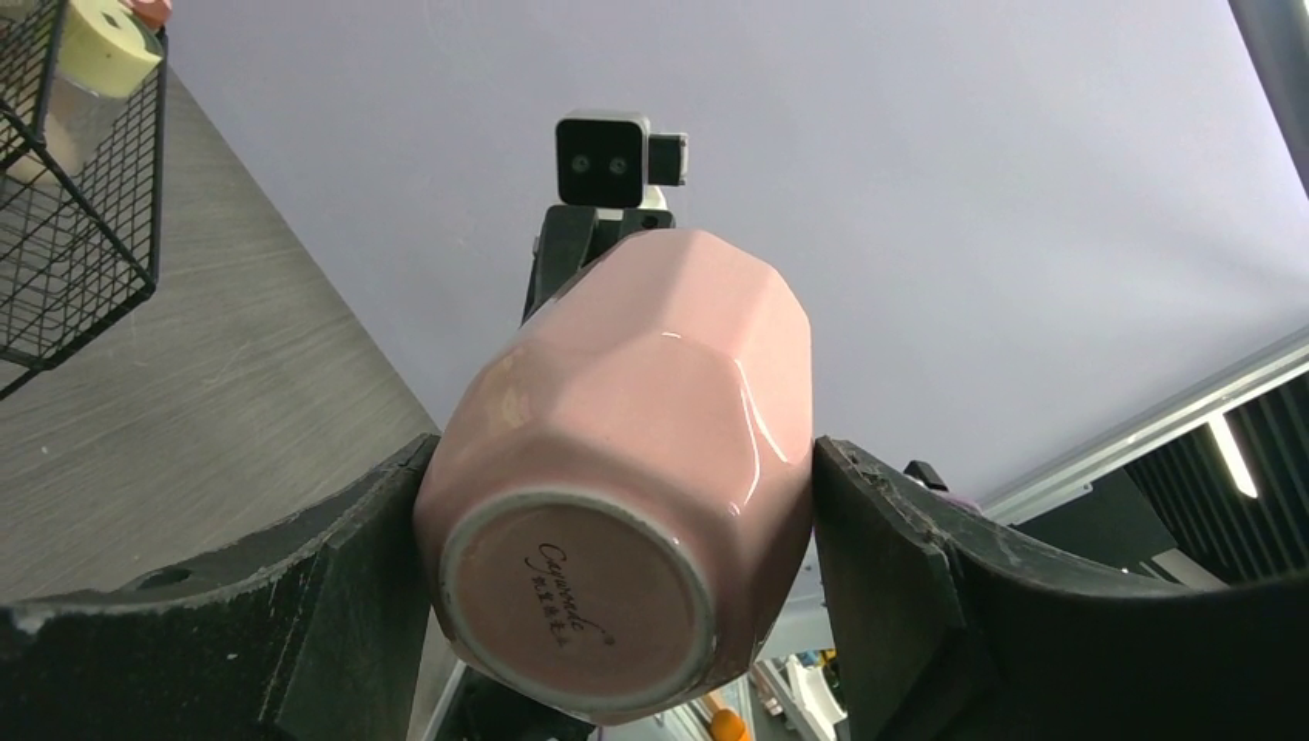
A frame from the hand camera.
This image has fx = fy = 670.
Where is the pink mug located with respect to the camera? Answer as x, y, z in centimeters, with axes x right, y down, z forward.
(-0.6, 2.0, 9.8)

Where is the bright strip light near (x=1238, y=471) located with respect to the camera? Answer as x, y, z in centimeters, with axes x right, y down, z forward.
(255.5, 43.5, 288.4)

